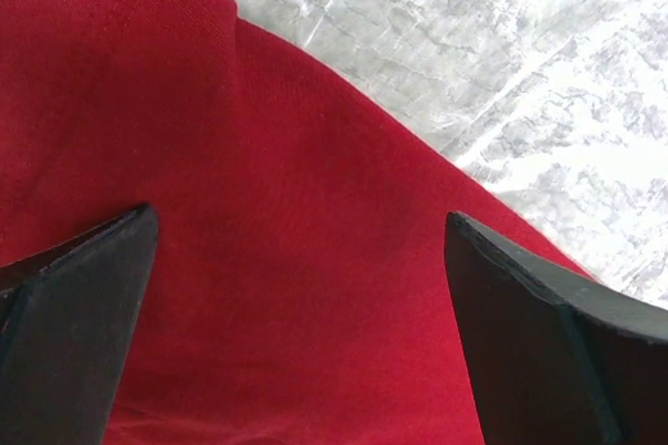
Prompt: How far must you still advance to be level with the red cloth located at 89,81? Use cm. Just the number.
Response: 1.9

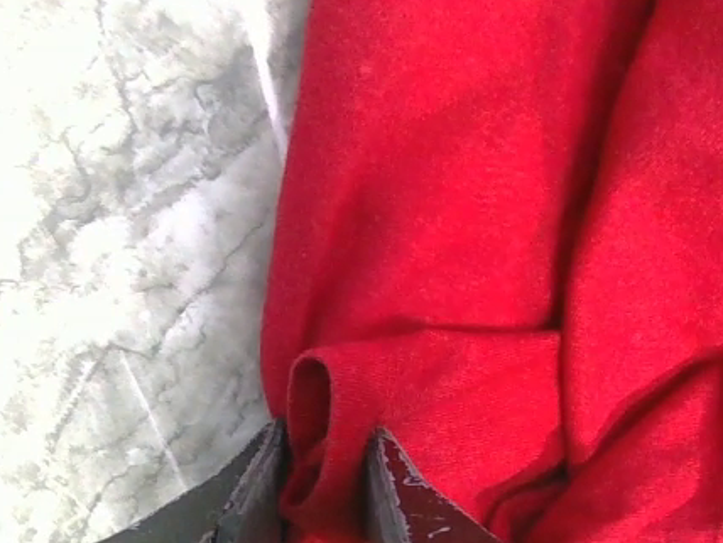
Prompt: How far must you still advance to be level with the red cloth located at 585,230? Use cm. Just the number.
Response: 4.2

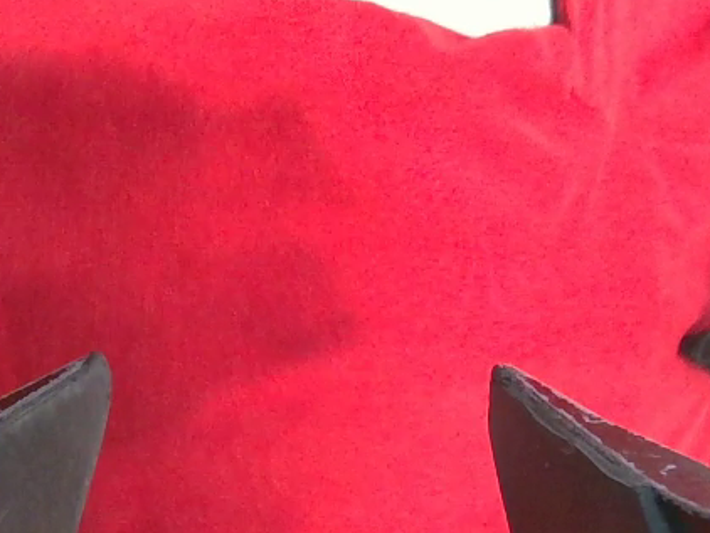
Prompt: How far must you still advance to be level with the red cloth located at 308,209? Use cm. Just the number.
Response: 6.2

